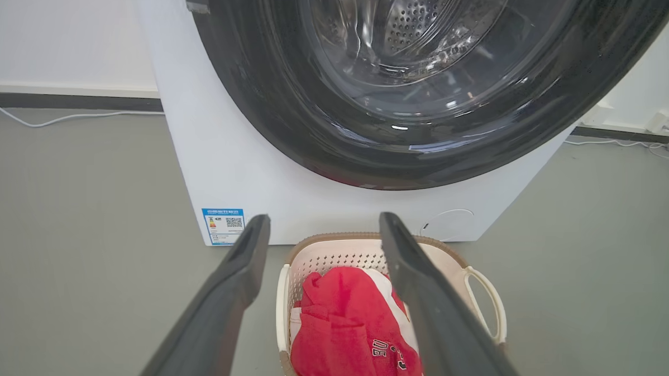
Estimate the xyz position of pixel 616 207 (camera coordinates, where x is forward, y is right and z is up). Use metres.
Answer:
(0.818, 0.870, -0.062)

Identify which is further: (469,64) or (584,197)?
(584,197)

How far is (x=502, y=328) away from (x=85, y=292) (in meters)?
0.676

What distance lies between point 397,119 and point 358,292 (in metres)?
0.276

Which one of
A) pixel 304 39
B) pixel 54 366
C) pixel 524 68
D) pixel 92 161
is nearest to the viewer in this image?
pixel 304 39

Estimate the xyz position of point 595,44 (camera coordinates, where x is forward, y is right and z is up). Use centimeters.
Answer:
(28.6, 28.8, 15.9)

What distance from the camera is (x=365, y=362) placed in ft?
1.253

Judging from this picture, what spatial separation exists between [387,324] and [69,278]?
57.7 cm

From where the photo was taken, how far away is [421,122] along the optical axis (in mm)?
359

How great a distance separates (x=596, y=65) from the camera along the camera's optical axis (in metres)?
0.301

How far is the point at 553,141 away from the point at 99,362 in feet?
2.609

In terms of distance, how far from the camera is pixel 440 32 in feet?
1.036

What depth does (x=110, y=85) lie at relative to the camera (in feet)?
2.781

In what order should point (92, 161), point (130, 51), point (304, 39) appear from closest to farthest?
1. point (304, 39)
2. point (92, 161)
3. point (130, 51)

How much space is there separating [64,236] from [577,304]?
109.6 cm

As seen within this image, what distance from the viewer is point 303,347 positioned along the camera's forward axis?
37.5 centimetres

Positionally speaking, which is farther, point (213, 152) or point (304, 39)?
point (213, 152)

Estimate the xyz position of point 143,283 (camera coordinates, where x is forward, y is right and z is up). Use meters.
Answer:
(0.486, -0.353, -0.176)

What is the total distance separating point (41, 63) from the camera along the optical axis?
2.507 ft

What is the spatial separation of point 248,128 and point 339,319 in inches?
11.97

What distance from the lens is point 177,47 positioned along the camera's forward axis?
26.3 centimetres

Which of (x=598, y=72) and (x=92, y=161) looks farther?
(x=92, y=161)

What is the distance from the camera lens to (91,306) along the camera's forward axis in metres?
0.446
